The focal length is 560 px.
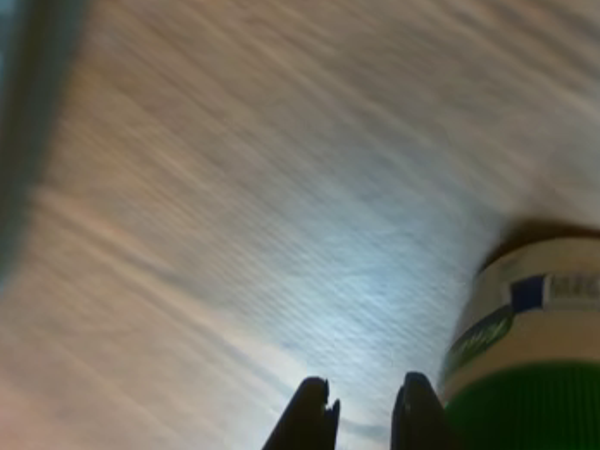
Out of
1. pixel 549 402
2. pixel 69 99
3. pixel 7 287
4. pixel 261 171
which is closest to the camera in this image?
pixel 549 402

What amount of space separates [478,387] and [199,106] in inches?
4.88

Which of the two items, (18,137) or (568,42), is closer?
(568,42)

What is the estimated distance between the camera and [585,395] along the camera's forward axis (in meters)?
0.096

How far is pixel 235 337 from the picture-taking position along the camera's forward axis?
0.216 metres

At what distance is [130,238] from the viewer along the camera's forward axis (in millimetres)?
219

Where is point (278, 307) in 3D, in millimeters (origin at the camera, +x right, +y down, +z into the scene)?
(-7, 29, 202)

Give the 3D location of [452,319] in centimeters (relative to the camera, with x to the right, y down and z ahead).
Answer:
(4.8, 3.0, 17.5)

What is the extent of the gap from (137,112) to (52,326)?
0.118 metres

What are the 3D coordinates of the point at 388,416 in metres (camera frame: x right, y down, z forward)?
(0.032, 0.068, 0.198)

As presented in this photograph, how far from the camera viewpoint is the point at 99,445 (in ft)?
0.911

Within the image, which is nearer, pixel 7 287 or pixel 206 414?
pixel 206 414

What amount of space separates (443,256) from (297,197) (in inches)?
1.97

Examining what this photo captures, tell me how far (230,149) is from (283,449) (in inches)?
5.12

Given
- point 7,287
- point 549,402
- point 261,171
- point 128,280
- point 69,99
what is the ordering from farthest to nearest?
point 7,287 → point 128,280 → point 69,99 → point 261,171 → point 549,402

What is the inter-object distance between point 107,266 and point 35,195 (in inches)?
1.61

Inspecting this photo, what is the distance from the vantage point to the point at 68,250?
0.236 metres

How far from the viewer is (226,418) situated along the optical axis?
23.4 cm

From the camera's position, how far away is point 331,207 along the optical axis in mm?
178

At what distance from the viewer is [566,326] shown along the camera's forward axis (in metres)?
0.113

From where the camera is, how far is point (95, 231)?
0.225 m

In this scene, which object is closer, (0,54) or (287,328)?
(0,54)

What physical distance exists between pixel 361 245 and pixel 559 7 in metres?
0.088
